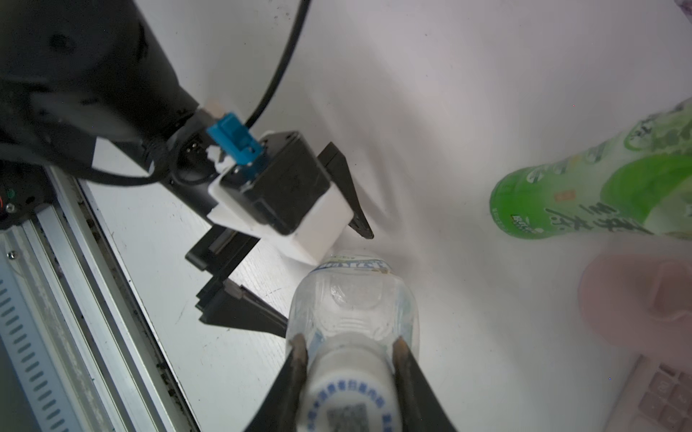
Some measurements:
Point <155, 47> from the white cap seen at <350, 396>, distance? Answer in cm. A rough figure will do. Approximately 14 cm.
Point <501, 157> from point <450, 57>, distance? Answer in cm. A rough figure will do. Approximately 12 cm.
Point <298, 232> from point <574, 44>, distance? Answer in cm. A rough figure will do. Approximately 39 cm.
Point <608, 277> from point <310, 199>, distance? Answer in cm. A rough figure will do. Approximately 33 cm.
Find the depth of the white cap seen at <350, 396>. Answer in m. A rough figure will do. Roughly 0.07 m.
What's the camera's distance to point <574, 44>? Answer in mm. That's 281 mm.
